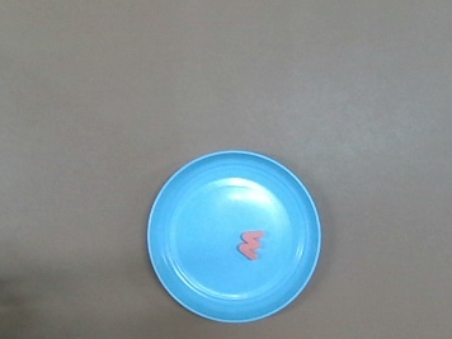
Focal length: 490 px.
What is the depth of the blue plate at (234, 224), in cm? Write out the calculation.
True size: about 19.8 cm
Edges: (147, 236), (320, 236)
Apparent size = 320 - 147 = 173 px
Distance from the camera = focal length * true size / apparent size = 490 * 19.8 / 173 = 56.1 cm
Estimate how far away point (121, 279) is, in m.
0.593
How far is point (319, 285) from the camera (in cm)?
58.4
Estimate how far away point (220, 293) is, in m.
0.579
